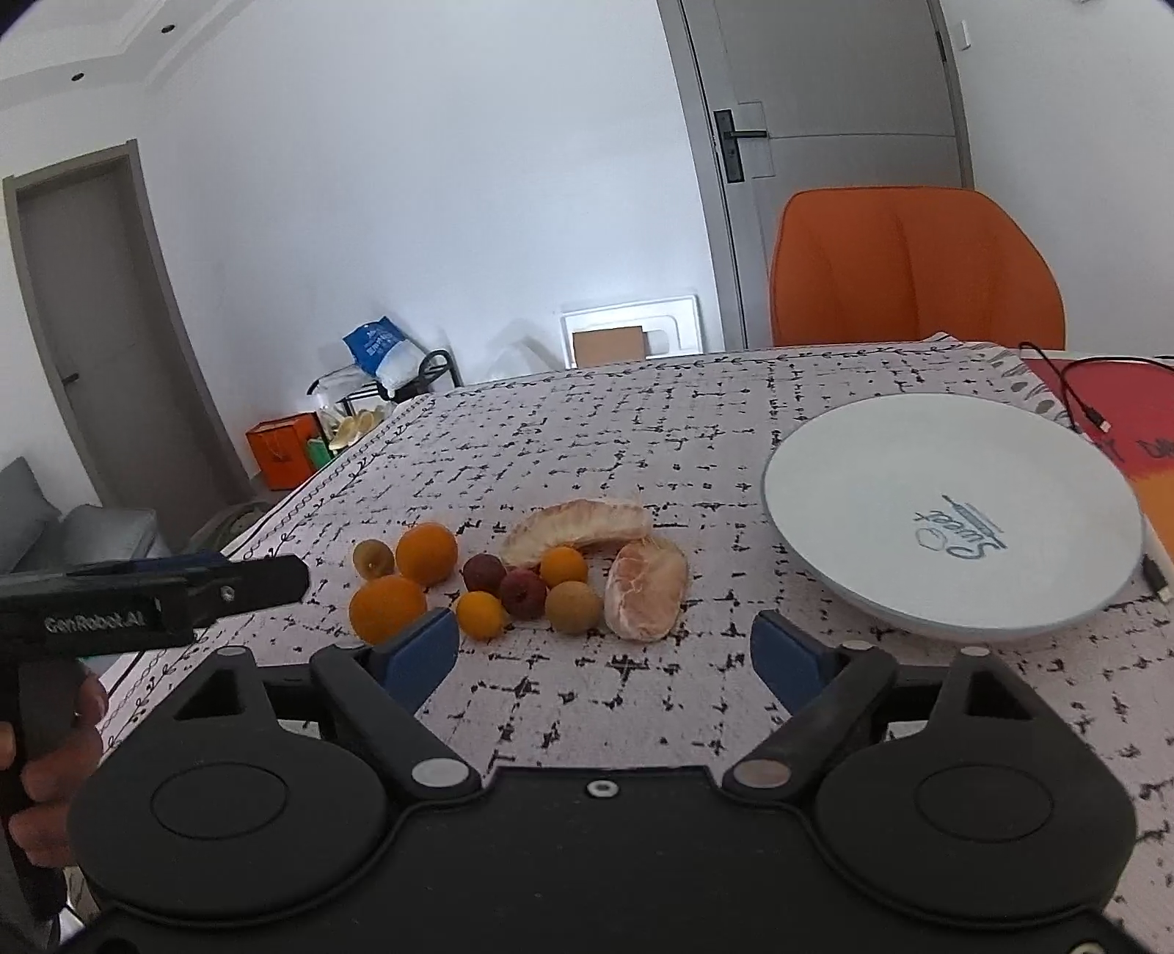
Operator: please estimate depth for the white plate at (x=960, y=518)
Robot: Around 24.8 centimeters.
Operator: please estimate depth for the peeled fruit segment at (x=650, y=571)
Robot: Around 26.0 centimeters.
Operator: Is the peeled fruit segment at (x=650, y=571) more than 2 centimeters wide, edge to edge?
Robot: yes
